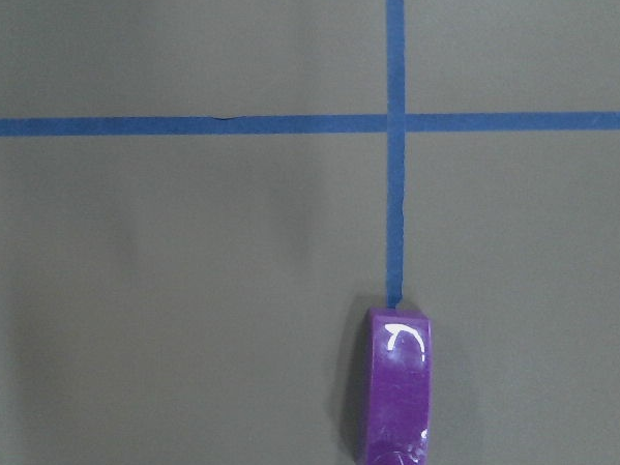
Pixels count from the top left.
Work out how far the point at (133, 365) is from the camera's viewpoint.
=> Roughly 0.282 meters
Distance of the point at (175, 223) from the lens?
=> Roughly 0.277 meters
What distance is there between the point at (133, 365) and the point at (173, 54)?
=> Roughly 0.181 meters
